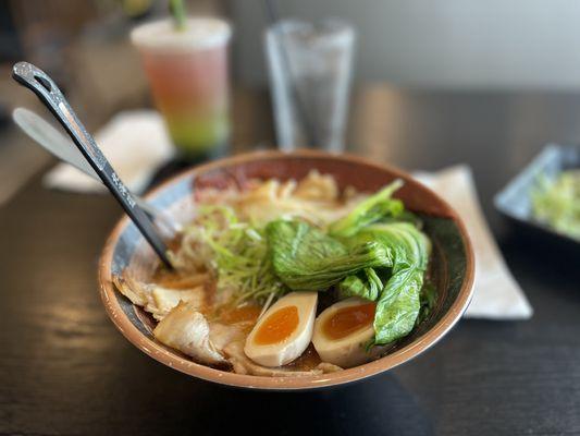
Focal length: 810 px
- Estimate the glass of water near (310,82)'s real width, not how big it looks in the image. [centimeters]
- 7.6 cm or so.
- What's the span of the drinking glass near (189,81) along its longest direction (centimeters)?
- About 13.0 cm.
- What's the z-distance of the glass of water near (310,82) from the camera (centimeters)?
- Its depth is about 76.9 cm.
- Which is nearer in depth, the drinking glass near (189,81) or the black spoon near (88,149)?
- The black spoon is closest.
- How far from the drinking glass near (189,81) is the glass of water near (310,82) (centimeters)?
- Approximately 11.4 cm.
